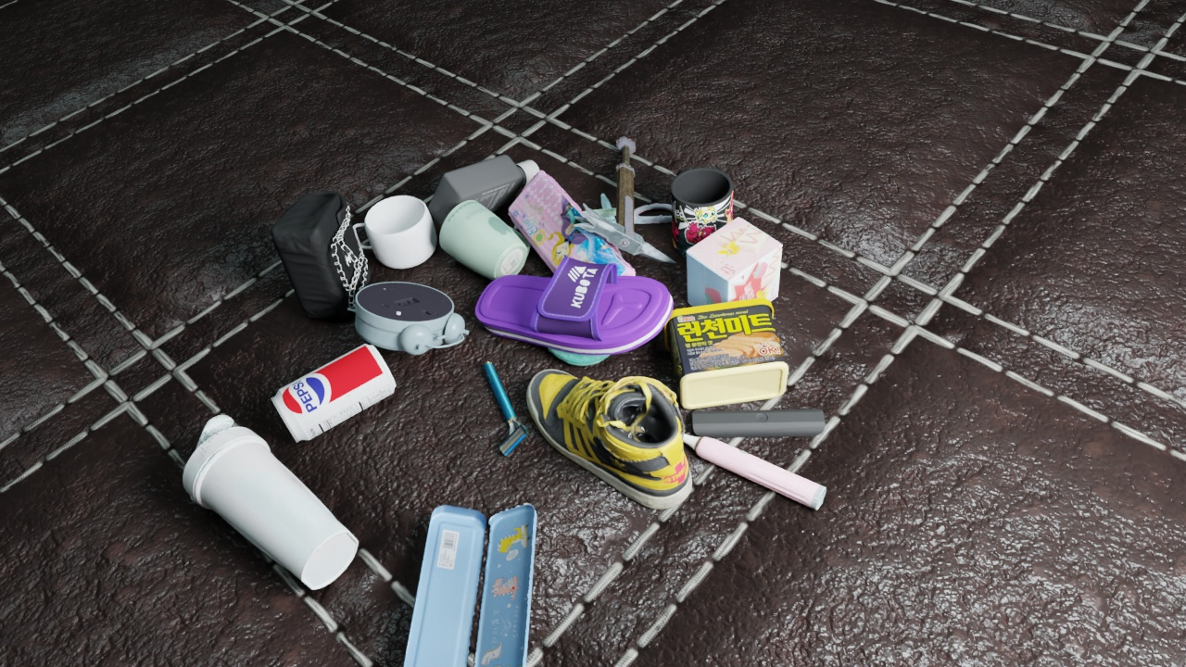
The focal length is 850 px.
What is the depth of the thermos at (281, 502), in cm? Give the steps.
Edge pixels: (197, 443), (352, 561)
Actual size across the view ≈ 21.0 cm
Apparent size = √((352 - 197)² + (561 - 443)²) = 195 px
Depth = focal length · actual size / apparent size = 850 · 21.0 / 195 = 91.5 cm
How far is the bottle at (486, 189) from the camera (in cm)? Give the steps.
Edge pixels: (430, 199), (539, 170)
Actual size across the view ≈ 16.4 cm
Apparent size = √((539 - 430)² + (199 - 170)²) = 113 px
Depth = focal length · actual size / apparent size = 850 · 16.4 / 113 = 123.4 cm
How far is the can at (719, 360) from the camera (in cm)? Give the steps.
Edge pixels: (671, 359), (782, 344)
Actual size across the view ≈ 13.1 cm
Apparent size = √((782 - 671)² + (359 - 344)²) = 112 px
Depth = focal length · actual size / apparent size = 850 · 13.1 / 112 = 99.4 cm
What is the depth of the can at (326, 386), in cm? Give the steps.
Edge pixels: (282, 421), (386, 364)
Actual size across the view ≈ 14.2 cm
Apparent size = √((386 - 282)² + (421 - 364)²) = 119 px
Depth = focal length · actual size / apparent size = 850 · 14.2 / 119 = 101.4 cm
